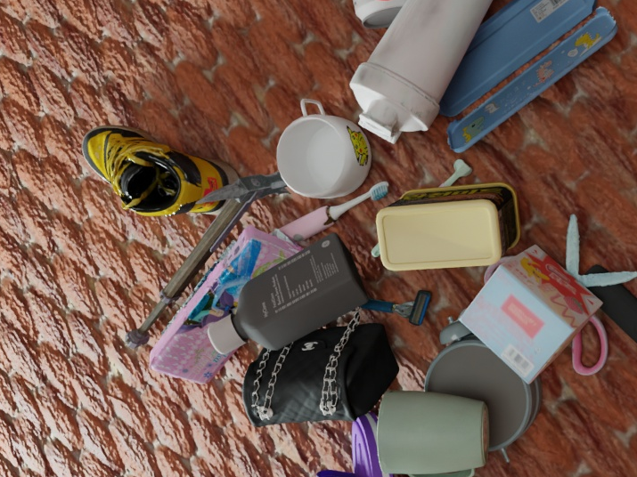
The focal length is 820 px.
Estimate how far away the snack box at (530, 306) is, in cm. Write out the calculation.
Endpoints: (564, 269), (492, 351)
Actual size ≈ 10.8 cm
Size in the image = √((564 − 492)² + (351 − 269)²) = 109 px
Depth = focal length × actual size ÷ size in the image = 820 × 10.8 ÷ 109 = 81.2 cm
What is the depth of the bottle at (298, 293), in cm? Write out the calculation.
Endpoints: (210, 341), (355, 265)
Actual size ≈ 18.1 cm
Size in the image = √((355 − 210)² + (341 − 265)²) = 164 px
Depth = focal length × actual size ÷ size in the image = 820 × 18.1 ÷ 164 = 90.5 cm
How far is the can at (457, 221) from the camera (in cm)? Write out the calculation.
Endpoints: (376, 234), (520, 222)
Actual size ≈ 14.8 cm
Size in the image = √((520 − 376)² + (234 − 222)²) = 144 px
Depth = focal length × actual size ÷ size in the image = 820 × 14.8 ÷ 144 = 84.3 cm
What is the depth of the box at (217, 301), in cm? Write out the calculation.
Endpoints: (268, 232), (173, 377)
Actual size ≈ 20.7 cm
Size in the image = √((268 − 173)² + (377 − 232)²) = 173 px
Depth = focal length × actual size ÷ size in the image = 820 × 20.7 ÷ 173 = 98.1 cm
